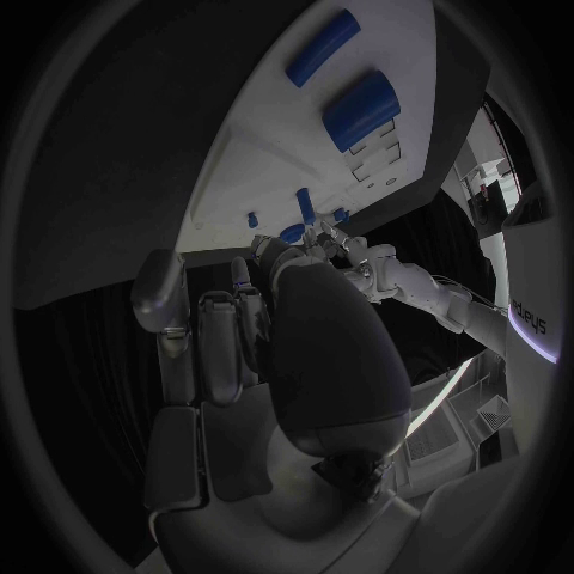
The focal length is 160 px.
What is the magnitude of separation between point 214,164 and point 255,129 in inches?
1.57

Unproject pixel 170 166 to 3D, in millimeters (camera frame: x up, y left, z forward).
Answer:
(85, 99, 106)

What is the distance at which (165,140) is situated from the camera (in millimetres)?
84

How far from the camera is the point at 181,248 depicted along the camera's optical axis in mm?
234

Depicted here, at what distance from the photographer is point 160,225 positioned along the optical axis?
0.164 meters

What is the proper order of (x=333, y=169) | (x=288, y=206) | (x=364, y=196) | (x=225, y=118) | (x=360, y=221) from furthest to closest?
(x=360, y=221)
(x=364, y=196)
(x=288, y=206)
(x=333, y=169)
(x=225, y=118)

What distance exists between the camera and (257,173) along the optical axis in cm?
13.9

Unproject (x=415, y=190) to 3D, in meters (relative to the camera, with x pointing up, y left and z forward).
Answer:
(0.218, -0.376, 0.332)

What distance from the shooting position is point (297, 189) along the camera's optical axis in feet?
0.610

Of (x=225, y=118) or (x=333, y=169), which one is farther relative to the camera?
(x=333, y=169)

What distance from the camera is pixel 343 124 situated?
0.091 metres

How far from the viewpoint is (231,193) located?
0.149 meters

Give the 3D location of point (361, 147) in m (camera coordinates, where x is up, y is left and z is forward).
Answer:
(0.120, -0.085, 0.136)

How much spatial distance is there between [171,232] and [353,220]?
46.5cm

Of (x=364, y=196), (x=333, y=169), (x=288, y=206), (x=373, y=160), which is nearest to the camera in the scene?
(x=373, y=160)

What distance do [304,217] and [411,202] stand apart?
0.529 m

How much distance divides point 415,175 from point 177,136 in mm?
409

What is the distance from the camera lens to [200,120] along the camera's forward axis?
85 mm

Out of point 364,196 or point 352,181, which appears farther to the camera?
point 364,196

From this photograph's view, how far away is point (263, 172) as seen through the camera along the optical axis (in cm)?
14.1

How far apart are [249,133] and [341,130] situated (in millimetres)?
71

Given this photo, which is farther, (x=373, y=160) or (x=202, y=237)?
(x=202, y=237)

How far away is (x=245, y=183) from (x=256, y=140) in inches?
1.62
